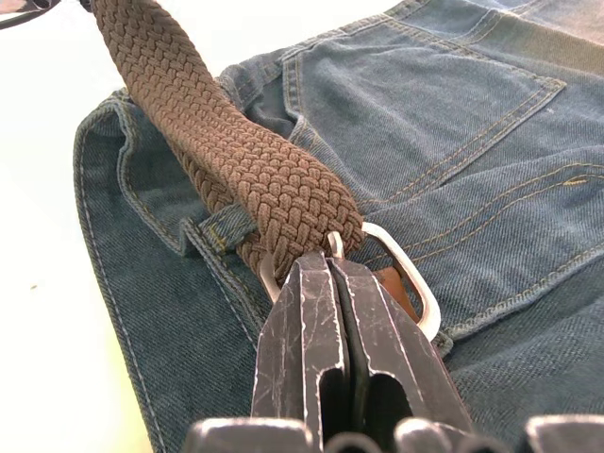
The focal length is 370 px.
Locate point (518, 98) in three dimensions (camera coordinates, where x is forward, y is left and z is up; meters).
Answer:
(0.218, -0.129, 0.076)

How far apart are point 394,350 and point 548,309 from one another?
96mm

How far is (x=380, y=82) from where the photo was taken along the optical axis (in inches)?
9.42

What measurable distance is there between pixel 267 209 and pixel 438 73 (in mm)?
191

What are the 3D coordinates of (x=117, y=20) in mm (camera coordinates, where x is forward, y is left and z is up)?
(145, 74, 82)

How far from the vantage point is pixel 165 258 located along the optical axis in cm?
14.8

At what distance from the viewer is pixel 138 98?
14.3 centimetres

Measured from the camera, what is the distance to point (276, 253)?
0.11 metres

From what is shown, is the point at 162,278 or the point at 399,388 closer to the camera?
the point at 399,388

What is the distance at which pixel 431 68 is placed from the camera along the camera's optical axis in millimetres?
248

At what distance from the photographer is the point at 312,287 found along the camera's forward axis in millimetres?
74

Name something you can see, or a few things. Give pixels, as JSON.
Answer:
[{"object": "buckle", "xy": [402, 283]}]

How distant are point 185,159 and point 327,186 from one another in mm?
59

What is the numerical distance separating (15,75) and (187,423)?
29.8 cm

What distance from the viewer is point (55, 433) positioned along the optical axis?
0.12 metres

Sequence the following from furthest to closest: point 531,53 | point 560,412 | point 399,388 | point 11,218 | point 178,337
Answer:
point 531,53, point 11,218, point 178,337, point 560,412, point 399,388

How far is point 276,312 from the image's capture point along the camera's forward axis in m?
0.07

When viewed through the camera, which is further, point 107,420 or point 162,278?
point 162,278
